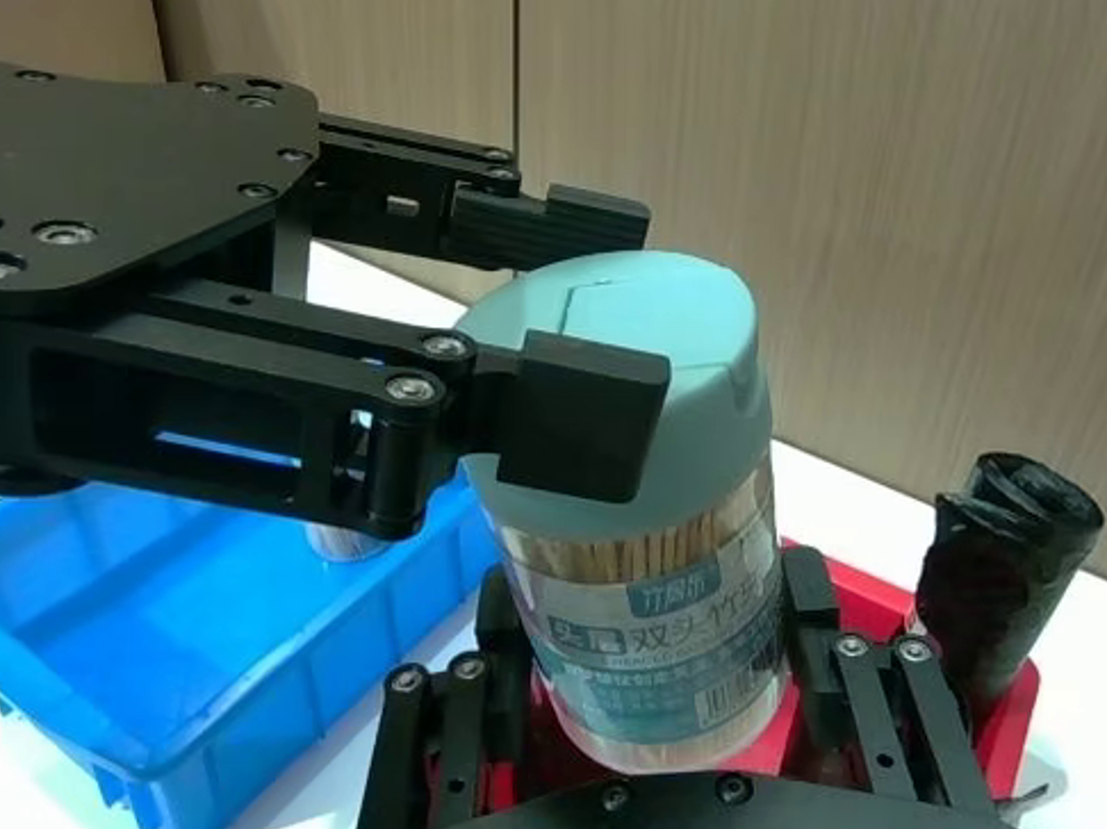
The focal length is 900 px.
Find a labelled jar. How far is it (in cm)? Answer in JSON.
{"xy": [636, 515], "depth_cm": 11.6}
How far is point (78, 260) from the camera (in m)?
0.091
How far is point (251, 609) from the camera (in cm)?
44.8
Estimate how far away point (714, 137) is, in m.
0.549
